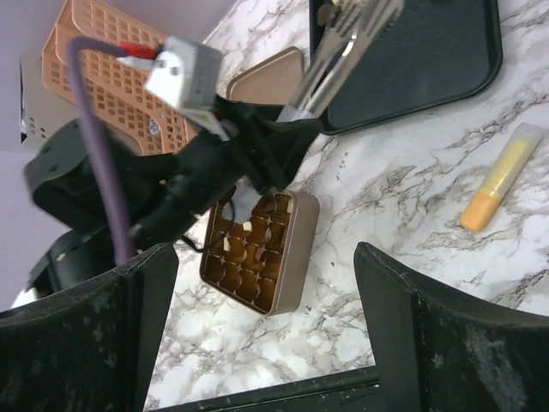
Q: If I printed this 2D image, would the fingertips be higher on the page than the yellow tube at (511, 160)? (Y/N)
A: N
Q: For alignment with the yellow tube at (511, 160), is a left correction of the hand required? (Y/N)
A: N
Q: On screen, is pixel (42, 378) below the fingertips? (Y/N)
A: Y
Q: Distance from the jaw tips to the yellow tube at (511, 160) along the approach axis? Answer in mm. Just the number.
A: 170
